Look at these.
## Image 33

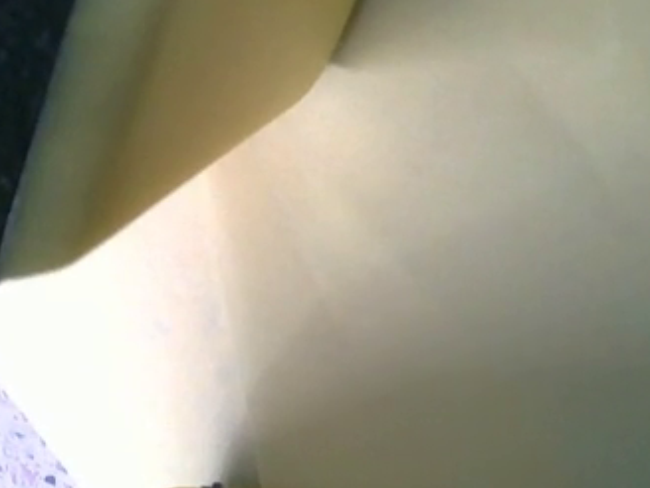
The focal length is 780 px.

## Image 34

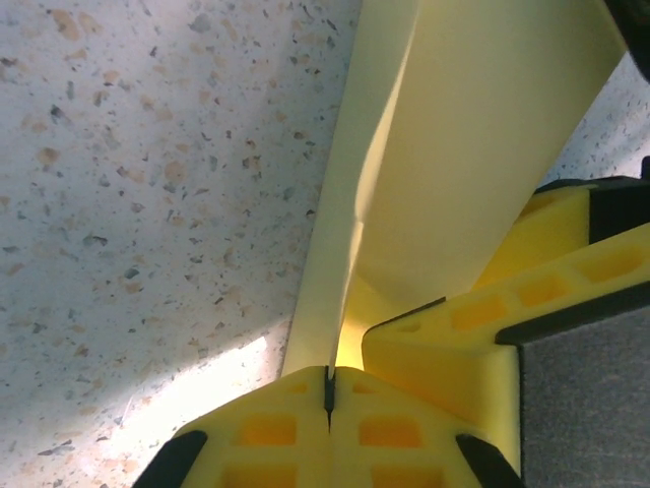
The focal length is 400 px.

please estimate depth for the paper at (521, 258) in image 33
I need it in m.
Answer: 0.071 metres
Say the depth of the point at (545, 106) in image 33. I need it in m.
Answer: 0.068 metres
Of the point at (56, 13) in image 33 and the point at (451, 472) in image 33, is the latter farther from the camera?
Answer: yes
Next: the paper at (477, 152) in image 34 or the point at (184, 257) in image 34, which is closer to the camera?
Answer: the point at (184, 257) in image 34
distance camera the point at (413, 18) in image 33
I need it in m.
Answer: 0.072 metres
